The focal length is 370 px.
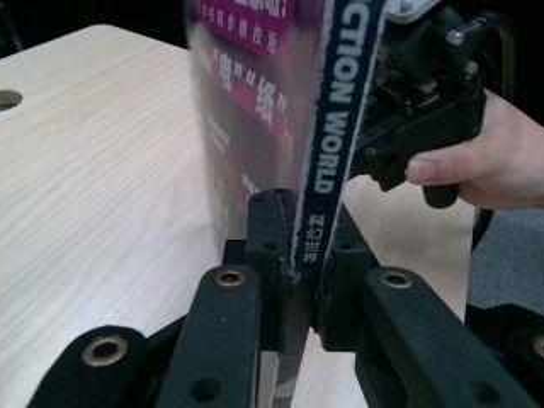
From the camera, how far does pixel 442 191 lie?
265 millimetres

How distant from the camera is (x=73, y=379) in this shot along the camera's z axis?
2.03 inches

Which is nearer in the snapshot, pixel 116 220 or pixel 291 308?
pixel 291 308

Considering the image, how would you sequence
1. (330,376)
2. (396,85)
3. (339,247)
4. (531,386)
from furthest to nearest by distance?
1. (330,376)
2. (396,85)
3. (339,247)
4. (531,386)

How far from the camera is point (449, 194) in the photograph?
0.27m

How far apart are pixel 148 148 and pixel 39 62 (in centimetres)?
24.6

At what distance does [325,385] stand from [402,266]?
12.5 cm

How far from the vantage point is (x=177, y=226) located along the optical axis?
31.3 centimetres

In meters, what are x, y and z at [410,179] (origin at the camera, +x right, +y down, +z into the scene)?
(0.078, -0.014, 0.211)

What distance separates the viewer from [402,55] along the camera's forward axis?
18.9 centimetres

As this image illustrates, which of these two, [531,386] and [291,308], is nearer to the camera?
[531,386]

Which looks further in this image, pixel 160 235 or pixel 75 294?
pixel 160 235

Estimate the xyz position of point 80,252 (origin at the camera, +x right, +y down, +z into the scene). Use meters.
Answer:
(-0.149, 0.038, 0.282)

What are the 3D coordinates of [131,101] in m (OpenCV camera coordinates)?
(-0.170, -0.125, 0.442)

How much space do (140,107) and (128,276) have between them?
23.6 centimetres

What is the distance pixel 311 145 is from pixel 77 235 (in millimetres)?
287

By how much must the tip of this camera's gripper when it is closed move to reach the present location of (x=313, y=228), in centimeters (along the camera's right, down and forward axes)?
(0.2, -0.3, -4.2)

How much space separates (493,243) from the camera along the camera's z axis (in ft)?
3.92

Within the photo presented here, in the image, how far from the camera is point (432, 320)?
6.2 centimetres

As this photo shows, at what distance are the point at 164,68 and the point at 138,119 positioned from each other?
13.1cm

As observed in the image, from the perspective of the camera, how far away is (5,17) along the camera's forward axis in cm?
110.6

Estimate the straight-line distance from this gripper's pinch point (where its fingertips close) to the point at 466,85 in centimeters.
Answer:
14.4

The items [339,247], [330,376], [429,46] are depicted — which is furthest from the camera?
[330,376]

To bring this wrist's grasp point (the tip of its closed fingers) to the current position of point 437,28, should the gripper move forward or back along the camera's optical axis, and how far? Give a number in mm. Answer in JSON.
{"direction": "forward", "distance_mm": 68}

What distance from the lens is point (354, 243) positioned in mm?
82

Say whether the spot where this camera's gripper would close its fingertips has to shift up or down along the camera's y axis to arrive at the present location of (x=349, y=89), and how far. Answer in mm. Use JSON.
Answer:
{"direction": "up", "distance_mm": 25}

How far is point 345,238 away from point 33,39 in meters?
1.58
